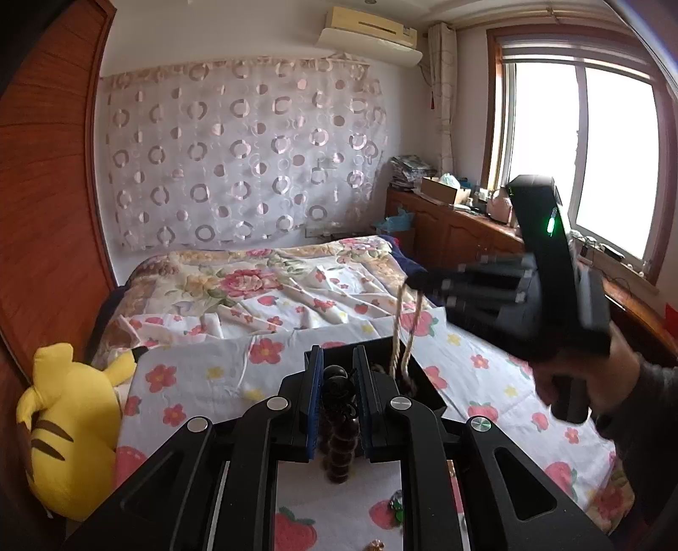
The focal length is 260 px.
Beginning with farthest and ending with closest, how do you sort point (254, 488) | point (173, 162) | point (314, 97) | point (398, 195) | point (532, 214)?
point (398, 195), point (314, 97), point (173, 162), point (532, 214), point (254, 488)

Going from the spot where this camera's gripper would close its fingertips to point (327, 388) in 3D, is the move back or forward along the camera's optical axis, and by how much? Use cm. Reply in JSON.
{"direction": "back", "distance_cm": 1.8}

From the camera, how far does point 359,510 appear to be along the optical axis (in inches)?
7.34

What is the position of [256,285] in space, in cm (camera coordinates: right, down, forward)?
(-34.6, -1.4, 106.7)

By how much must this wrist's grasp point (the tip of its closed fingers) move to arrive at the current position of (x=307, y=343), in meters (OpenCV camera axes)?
(-0.048, 0.051, 0.270)

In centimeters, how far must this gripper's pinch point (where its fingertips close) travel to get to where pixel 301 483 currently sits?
18.7

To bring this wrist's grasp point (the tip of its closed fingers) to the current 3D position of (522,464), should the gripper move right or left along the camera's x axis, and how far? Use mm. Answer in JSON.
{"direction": "right", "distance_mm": 49}

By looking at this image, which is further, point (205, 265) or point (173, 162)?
point (173, 162)

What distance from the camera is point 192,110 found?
4.325 ft

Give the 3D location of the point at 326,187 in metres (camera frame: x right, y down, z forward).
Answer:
(-0.099, -0.826, 2.021)

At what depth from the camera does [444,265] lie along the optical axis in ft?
5.77

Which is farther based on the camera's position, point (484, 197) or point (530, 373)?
point (484, 197)

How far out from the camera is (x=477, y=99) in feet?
4.82

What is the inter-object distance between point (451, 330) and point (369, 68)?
2.22m

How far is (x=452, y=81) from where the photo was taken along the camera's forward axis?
4.975ft

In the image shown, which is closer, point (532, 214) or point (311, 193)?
point (532, 214)

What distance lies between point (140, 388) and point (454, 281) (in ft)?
1.36

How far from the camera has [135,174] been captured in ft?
4.44

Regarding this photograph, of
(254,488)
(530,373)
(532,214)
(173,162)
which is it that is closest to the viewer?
(254,488)

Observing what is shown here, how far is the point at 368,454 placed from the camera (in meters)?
0.07

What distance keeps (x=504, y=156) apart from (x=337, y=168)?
1390 millimetres

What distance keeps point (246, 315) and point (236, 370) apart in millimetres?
524

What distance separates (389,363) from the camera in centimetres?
34.0

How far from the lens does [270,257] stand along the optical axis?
130.3 centimetres

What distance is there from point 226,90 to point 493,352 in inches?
82.77

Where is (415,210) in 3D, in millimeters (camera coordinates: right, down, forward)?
(614, -625, 1957)

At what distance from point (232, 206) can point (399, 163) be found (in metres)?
1.46
